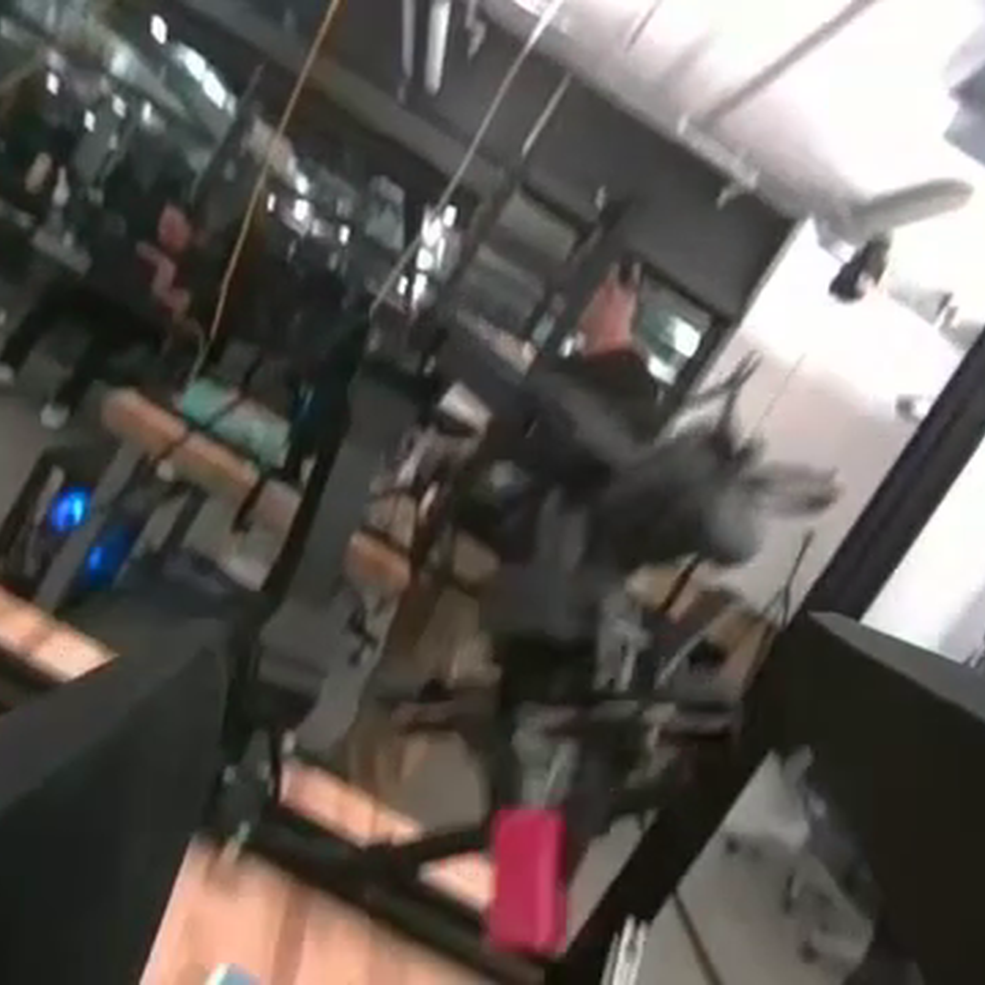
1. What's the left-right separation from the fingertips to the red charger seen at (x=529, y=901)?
right: 2.7 centimeters
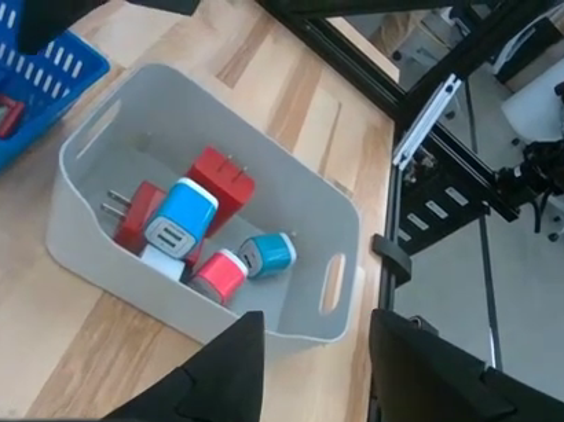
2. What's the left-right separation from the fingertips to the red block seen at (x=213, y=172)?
left: 6.0 centimeters
